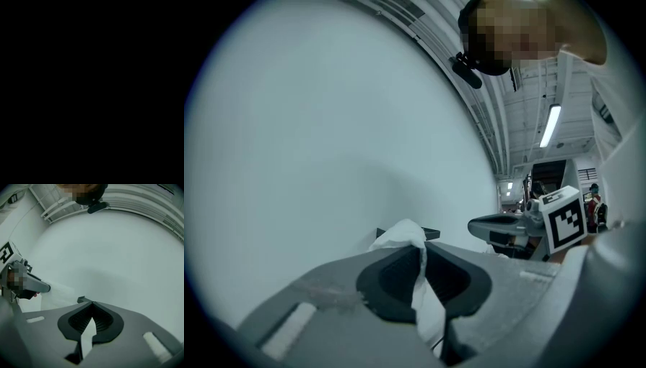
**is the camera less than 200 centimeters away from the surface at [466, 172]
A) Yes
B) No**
A)

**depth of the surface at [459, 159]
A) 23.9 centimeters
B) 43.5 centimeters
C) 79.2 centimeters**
C)

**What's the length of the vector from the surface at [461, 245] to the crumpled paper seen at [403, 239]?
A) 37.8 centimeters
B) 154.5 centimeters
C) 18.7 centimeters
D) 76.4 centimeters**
D)

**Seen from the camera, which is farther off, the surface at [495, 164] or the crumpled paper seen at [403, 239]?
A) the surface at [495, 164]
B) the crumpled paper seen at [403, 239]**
A)

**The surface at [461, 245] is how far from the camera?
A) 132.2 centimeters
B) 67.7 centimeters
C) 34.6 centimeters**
B)

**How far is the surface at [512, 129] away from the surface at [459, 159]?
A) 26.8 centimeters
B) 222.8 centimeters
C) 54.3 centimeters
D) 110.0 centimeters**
B)

